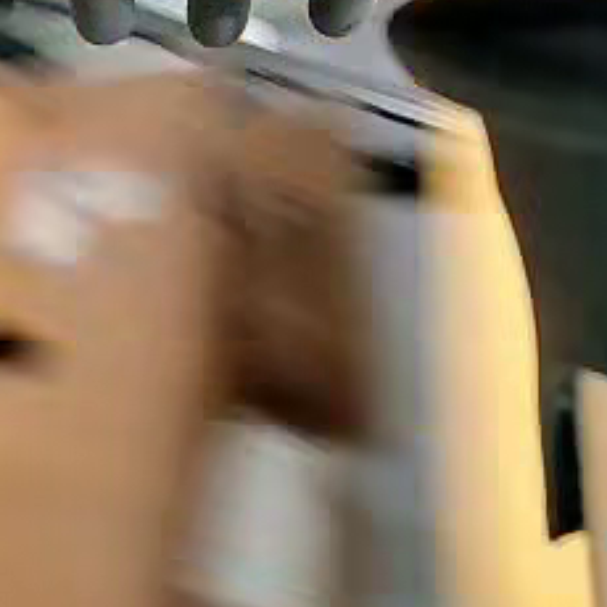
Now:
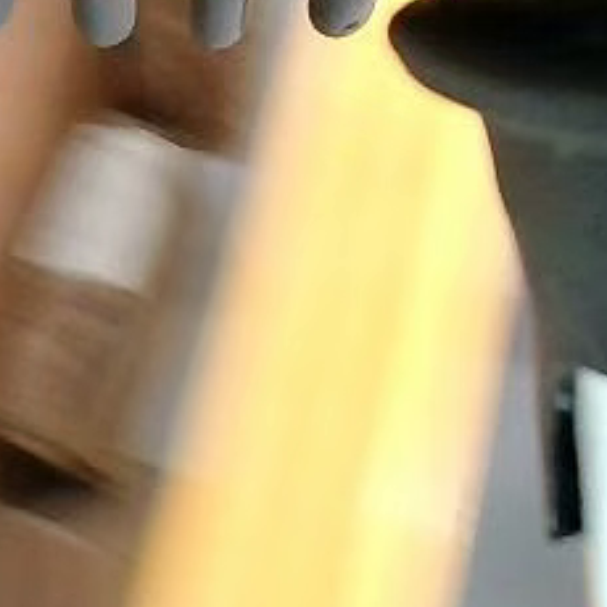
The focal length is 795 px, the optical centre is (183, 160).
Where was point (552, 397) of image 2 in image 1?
on the gripper
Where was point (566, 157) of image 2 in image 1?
on the gripper
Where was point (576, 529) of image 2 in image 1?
on the gripper
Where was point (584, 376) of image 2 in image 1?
on the gripper
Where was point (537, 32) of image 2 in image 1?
on the gripper
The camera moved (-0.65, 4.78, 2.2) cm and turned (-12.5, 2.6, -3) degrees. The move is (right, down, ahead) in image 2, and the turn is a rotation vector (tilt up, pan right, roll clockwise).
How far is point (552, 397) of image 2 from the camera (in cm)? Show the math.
In image 1: it moves with the camera, so can't triangulate
Estimated depth ~ 6.7 cm
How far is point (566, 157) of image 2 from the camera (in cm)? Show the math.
In image 1: it moves with the camera, so can't triangulate
Estimated depth ~ 5.7 cm
